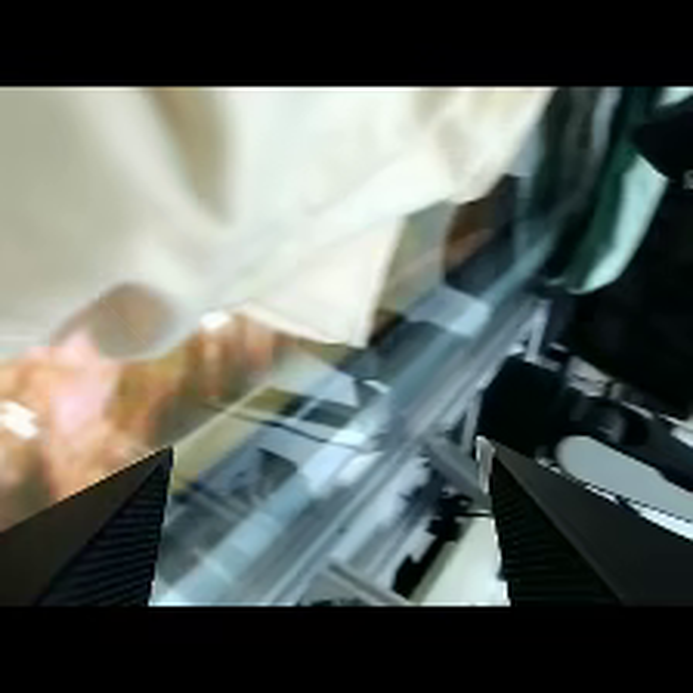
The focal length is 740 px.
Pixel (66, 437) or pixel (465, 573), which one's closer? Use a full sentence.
Pixel (465, 573) and pixel (66, 437) differ in depth, and the closer of them is pixel (66, 437).
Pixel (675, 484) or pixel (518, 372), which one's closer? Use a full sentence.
Pixel (518, 372) and pixel (675, 484) differ in depth, and the closer of them is pixel (675, 484).
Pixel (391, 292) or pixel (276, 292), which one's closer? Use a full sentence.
Pixel (276, 292) and pixel (391, 292) differ in depth, and the closer of them is pixel (276, 292).
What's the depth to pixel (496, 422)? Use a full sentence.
The distance between the lens and pixel (496, 422) is 79.5 centimeters.
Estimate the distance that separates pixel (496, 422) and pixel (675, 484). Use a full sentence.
From pixel (496, 422) to pixel (675, 484) it is 18.3 centimeters.
